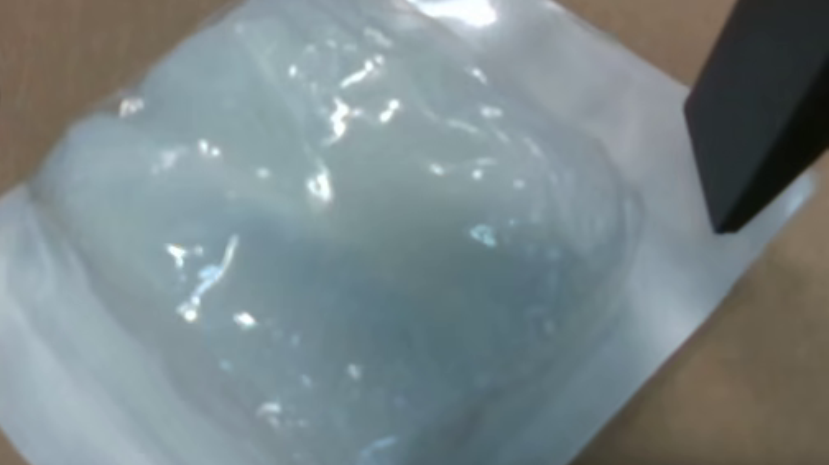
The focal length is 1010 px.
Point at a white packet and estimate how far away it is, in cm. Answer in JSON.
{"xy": [319, 298], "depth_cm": 9.6}
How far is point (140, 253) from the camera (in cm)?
9.7
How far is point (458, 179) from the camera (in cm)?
10.1
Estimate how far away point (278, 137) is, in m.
0.10
